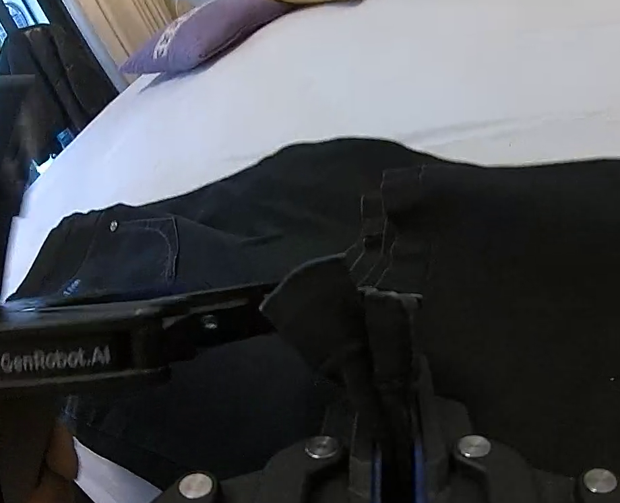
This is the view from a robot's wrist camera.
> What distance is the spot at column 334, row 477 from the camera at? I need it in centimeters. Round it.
8
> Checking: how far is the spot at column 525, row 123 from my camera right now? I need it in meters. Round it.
0.31
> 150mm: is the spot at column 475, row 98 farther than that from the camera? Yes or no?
yes
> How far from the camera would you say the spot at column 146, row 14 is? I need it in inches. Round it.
80
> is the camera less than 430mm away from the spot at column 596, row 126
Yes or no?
yes
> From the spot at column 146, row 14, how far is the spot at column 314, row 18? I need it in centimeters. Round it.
178
